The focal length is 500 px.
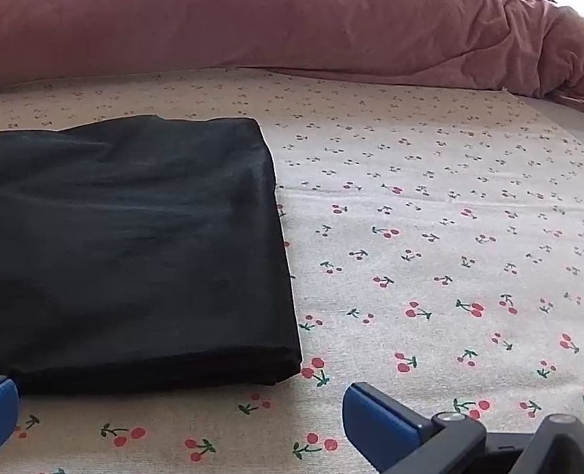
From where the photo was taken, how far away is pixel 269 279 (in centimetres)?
23.8

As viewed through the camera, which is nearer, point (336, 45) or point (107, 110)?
point (107, 110)

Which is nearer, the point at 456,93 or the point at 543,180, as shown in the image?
the point at 543,180

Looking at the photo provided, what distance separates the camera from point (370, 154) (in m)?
0.460

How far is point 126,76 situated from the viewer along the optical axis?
2.126ft

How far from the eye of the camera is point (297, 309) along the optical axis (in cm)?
26.1

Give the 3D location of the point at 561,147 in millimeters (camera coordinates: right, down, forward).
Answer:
(338, -111, 558)

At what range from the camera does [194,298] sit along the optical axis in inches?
8.85

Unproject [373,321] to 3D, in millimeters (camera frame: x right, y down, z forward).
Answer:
(43, 43, 258)

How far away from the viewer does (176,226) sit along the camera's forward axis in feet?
0.934

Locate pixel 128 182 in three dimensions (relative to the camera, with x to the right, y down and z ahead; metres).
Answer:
(-0.108, -0.037, 0.325)

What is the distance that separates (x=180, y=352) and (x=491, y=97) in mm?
681

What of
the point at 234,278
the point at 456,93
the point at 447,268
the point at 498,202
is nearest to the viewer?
the point at 234,278

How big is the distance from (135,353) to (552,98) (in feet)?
2.792

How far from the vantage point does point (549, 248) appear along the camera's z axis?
0.344 meters

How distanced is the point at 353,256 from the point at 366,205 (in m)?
0.067

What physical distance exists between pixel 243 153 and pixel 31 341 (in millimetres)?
222

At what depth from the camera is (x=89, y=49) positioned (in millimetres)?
581

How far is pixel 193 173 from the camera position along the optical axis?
0.344 metres

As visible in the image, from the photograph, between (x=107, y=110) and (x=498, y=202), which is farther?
(x=107, y=110)

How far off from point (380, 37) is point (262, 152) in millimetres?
412

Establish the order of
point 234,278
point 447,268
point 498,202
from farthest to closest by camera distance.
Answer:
point 498,202 → point 447,268 → point 234,278

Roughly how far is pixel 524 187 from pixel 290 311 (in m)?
0.322
